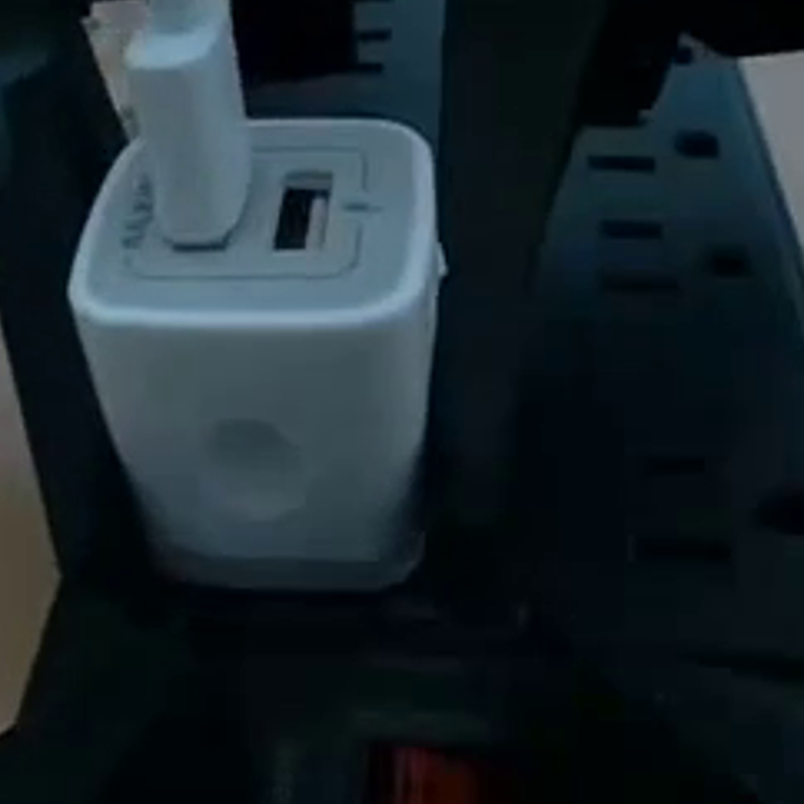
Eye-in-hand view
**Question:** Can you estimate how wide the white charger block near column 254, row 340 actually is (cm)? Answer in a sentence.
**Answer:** The width of the white charger block near column 254, row 340 is 2.9 cm.

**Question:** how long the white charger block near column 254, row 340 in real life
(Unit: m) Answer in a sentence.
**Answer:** The physical length of the white charger block near column 254, row 340 comes to roughly 0.044 m.

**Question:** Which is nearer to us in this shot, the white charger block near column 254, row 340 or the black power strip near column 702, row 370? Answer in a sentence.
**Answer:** Of the white charger block near column 254, row 340 and the black power strip near column 702, row 370, the one in front from the camera's view is the white charger block.

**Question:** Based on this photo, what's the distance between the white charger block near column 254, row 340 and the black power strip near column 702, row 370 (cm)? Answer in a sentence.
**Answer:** From the white charger block near column 254, row 340 to the black power strip near column 702, row 370 it is 6.9 cm.

